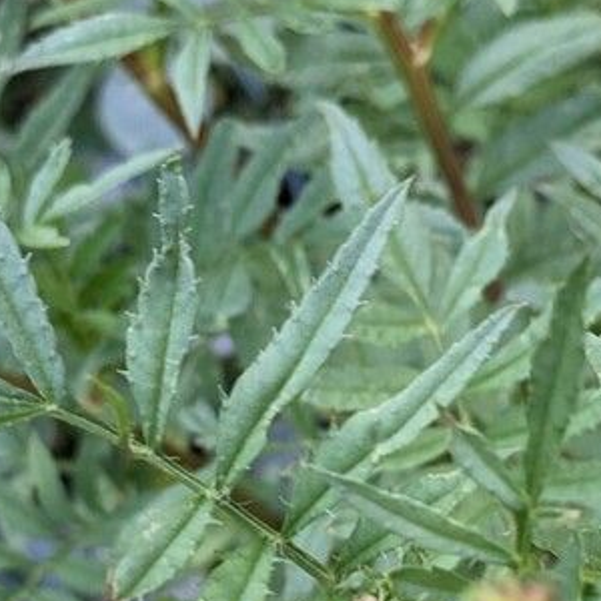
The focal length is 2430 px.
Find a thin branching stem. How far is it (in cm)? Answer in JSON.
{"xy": [197, 489], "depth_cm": 25.9}
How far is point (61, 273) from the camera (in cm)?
36.7
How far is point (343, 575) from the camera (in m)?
0.26
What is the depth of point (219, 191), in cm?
38.1
